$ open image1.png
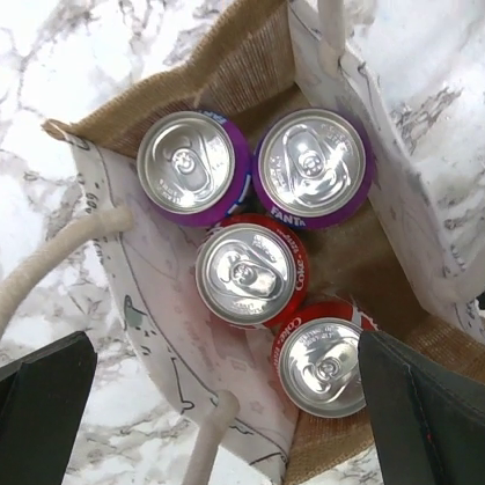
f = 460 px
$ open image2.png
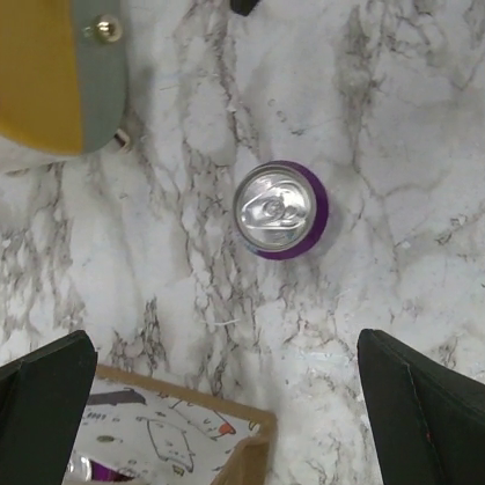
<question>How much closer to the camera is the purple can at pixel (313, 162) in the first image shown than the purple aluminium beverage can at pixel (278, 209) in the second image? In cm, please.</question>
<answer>5.4 centimetres</answer>
